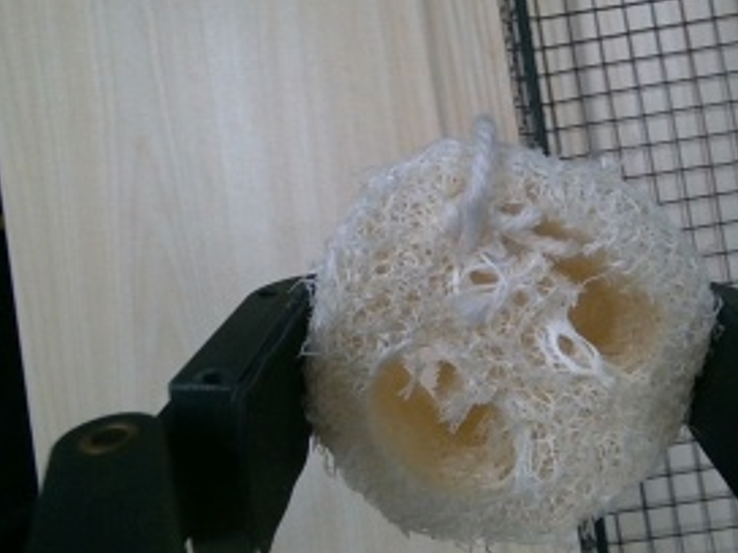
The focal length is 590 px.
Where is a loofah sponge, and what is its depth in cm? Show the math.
Pixel: (511, 321)
Opposite edges: (425, 531), (572, 167)
Size in the image = √((572 − 425)² + (531 − 167)²) = 393 px
True size ≈ 5.0 cm
Depth = focal length × true size ÷ size in the image = 590 × 5.0 ÷ 393 = 7.5 cm
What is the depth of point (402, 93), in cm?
26.9
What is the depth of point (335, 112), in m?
0.270
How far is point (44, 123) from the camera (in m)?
0.277
